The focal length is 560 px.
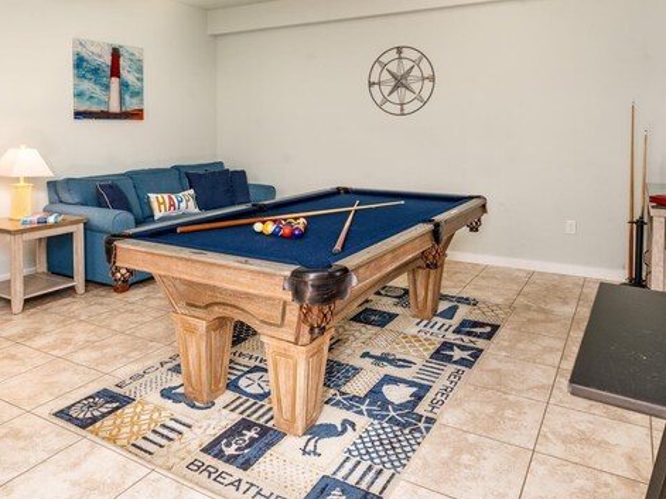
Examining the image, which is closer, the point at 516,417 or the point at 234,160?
the point at 516,417

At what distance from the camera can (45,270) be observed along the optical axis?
4.57 metres

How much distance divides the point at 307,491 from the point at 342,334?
1580 millimetres

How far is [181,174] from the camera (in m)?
5.63

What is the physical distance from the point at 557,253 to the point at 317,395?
139 inches

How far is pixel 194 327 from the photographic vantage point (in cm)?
248

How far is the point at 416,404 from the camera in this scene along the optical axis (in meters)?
2.65

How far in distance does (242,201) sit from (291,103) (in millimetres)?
1299

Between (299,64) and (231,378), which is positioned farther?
(299,64)

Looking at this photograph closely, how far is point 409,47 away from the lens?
17.9 ft

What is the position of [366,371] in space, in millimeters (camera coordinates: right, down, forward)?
(175, 644, 2999)

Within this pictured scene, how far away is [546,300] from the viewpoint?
4.35m

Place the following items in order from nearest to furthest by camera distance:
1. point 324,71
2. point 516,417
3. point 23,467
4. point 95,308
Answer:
point 23,467 → point 516,417 → point 95,308 → point 324,71

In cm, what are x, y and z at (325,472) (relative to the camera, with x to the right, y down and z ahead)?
(-3, 83, 210)

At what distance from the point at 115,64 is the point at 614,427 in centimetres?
489

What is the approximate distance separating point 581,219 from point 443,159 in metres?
1.34

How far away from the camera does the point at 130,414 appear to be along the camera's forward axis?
2451mm

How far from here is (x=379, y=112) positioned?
5.71 m

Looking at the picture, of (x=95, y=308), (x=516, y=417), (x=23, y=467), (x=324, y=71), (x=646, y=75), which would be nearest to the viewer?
(x=23, y=467)

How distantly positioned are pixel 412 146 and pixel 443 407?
346cm

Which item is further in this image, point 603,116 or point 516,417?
point 603,116

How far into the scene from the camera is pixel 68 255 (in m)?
4.38

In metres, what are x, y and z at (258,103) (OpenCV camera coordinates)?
(-0.88, -1.70, 6.41)
